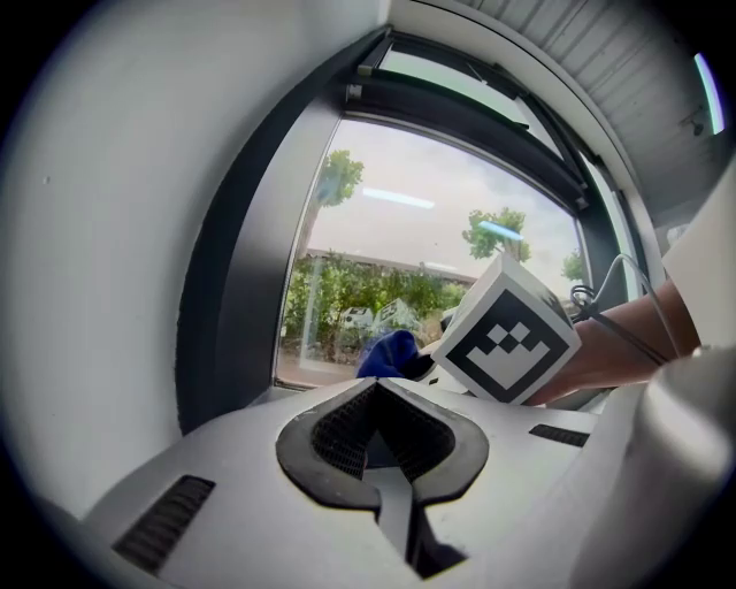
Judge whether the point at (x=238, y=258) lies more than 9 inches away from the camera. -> No
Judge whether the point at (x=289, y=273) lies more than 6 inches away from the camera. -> Yes
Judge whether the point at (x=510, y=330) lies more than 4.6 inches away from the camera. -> No
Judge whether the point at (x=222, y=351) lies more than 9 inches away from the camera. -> No
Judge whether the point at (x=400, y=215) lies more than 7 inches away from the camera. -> Yes
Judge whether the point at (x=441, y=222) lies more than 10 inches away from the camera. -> Yes
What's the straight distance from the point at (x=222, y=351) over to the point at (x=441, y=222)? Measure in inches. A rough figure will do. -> 16
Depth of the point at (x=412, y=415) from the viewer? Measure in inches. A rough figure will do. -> 3
